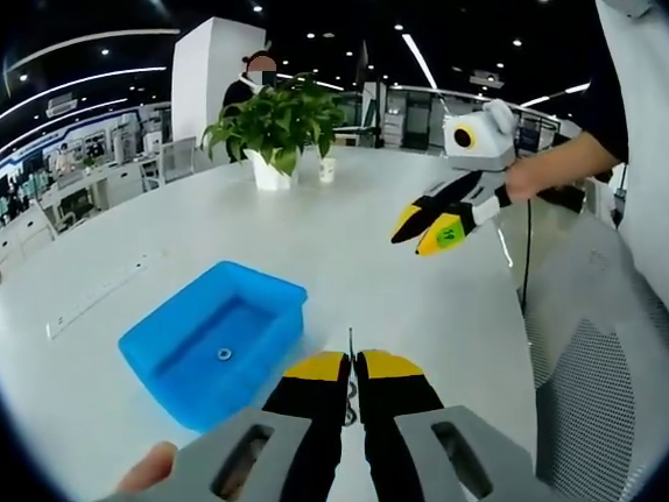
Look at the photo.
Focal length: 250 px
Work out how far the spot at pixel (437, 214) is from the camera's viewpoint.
0.247 meters
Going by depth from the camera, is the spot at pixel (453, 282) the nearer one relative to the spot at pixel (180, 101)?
Yes
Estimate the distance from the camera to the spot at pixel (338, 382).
0.081 meters
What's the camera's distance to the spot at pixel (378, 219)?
0.511 meters
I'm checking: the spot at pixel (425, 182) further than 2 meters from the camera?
No
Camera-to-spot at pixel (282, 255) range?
0.385 meters
